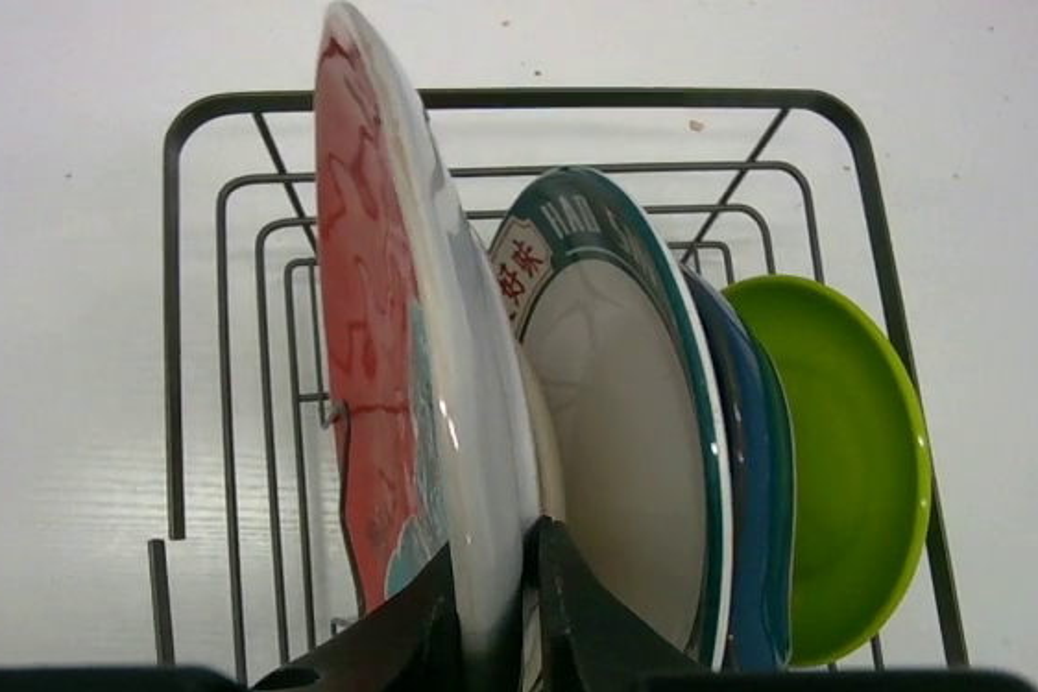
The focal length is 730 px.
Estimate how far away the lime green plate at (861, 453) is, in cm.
24.7
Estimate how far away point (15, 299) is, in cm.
32.1
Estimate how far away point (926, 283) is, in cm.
39.2
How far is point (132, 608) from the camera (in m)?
0.309
